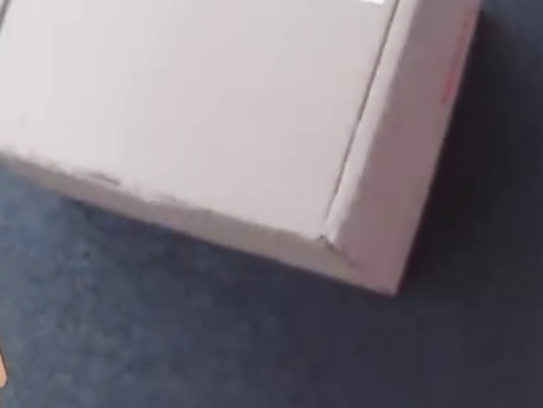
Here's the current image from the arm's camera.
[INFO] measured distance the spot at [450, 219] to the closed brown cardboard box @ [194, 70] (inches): 5
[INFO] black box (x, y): no black box in view
